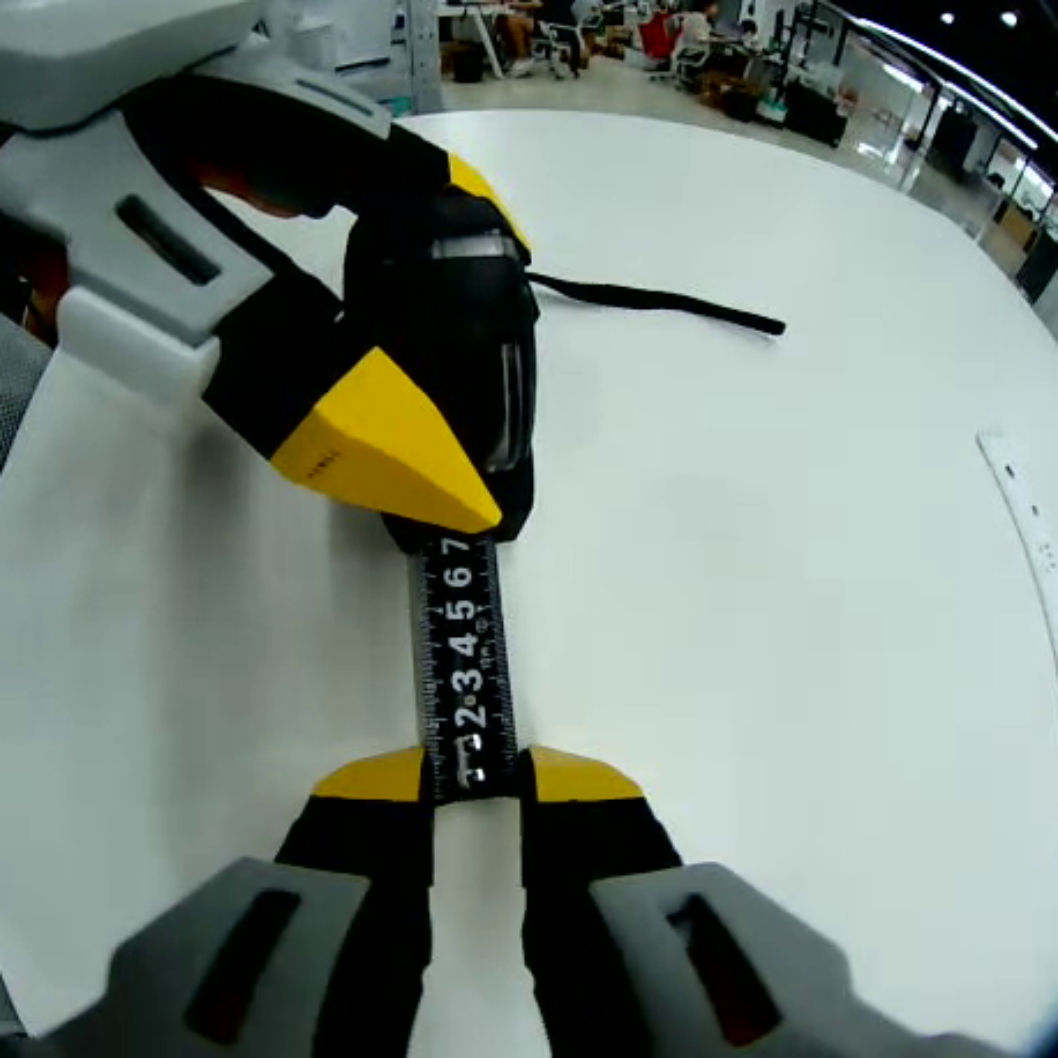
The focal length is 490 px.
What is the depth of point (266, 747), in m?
0.123
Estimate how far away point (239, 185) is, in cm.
10.8
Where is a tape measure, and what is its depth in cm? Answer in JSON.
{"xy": [467, 721], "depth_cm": 11.3}
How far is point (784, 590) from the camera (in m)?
0.143
